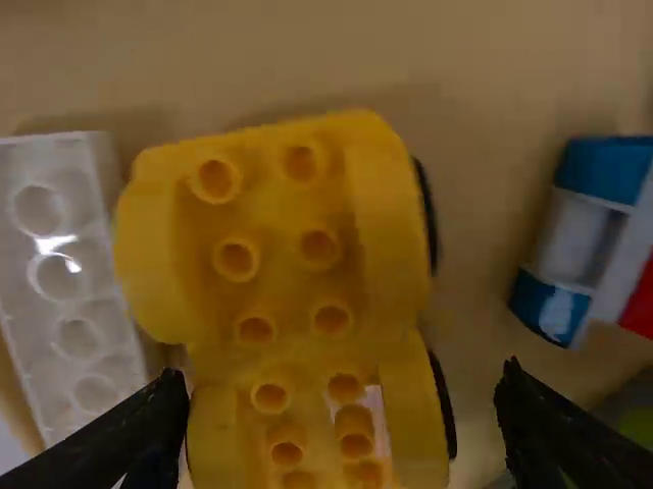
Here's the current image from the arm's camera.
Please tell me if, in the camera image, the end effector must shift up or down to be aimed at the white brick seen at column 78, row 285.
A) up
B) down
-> A) up
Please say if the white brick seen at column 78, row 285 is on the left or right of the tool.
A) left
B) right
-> A) left
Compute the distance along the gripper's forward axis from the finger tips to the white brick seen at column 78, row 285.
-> 7 mm
